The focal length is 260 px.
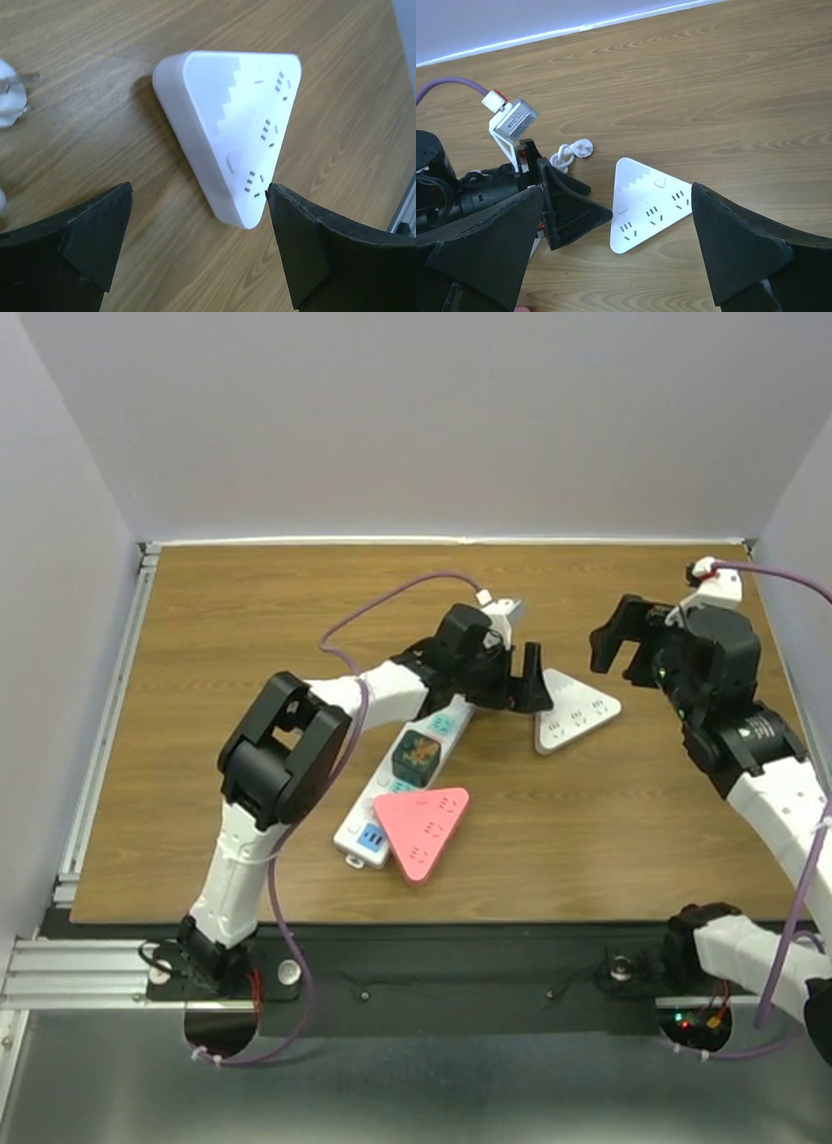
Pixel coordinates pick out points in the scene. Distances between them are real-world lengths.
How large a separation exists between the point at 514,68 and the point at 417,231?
1.432ft

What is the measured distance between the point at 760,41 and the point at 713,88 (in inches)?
4.62

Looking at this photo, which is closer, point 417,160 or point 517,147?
point 417,160

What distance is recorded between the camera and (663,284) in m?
0.350

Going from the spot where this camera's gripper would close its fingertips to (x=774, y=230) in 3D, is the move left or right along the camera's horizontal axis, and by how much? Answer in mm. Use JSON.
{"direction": "right", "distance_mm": 52}

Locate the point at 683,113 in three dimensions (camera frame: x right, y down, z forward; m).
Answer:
(0.097, -0.074, 0.426)

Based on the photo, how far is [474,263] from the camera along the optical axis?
0.271 feet

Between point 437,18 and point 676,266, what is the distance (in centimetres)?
69.8

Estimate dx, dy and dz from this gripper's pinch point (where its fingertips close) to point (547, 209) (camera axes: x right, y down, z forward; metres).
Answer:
(-0.075, 0.034, 0.113)

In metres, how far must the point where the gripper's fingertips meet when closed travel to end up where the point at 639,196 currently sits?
0.213

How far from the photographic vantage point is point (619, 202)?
1.188ft

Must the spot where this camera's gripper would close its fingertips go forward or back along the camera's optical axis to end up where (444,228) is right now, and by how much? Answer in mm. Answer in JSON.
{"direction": "back", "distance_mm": 61}

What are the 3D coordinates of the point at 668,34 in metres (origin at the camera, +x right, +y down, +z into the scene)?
(0.084, -0.237, 0.489)

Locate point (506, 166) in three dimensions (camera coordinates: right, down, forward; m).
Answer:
(-0.134, 0.009, 0.287)

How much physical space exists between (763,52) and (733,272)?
442mm

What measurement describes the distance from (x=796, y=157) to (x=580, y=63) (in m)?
0.419

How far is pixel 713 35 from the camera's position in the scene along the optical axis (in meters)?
0.461

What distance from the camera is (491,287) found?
0.305 feet

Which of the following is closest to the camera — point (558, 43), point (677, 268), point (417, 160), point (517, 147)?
point (417, 160)

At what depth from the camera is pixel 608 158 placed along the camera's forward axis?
435 mm

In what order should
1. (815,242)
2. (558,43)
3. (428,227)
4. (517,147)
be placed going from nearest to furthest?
(815,242), (428,227), (517,147), (558,43)

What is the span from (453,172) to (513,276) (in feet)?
0.580

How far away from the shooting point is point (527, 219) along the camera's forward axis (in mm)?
126

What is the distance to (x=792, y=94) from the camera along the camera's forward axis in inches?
15.30

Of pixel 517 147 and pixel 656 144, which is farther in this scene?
pixel 656 144

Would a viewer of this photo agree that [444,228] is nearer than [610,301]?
Yes

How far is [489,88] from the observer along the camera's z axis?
1.878ft
